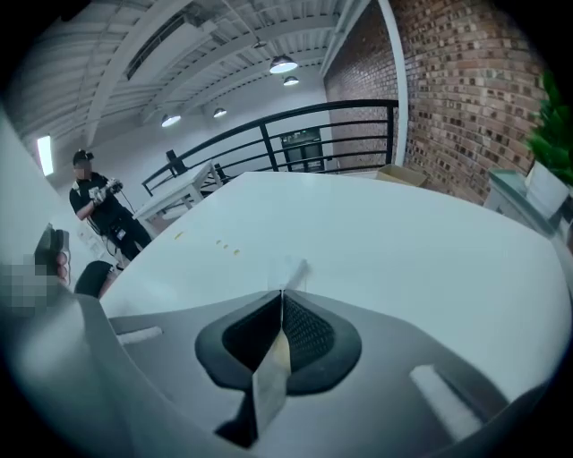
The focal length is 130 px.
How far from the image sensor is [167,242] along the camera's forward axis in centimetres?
23.6

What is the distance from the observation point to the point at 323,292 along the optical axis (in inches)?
4.01

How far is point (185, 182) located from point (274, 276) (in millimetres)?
919

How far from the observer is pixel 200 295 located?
126mm

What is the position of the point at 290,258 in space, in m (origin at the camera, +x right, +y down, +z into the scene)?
(0.007, 0.036, 0.138)

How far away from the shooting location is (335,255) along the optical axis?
125mm

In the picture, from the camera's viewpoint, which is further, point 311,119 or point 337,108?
point 311,119

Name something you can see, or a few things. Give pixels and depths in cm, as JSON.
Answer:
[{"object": "tissue", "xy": [295, 271], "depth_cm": 13.1}]

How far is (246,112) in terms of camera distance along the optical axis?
180.33 inches

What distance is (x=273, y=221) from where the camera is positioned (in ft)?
0.630

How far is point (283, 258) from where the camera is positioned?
5.46 inches

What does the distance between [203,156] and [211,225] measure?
6.557m

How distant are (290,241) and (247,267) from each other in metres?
0.057

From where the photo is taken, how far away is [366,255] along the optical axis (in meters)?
0.114

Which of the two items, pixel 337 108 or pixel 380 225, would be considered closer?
pixel 380 225

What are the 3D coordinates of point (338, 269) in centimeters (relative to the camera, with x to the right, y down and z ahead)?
(5.0, 4.1, 11.3)

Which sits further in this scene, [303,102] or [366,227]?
[303,102]

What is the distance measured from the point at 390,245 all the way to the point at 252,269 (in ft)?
0.472
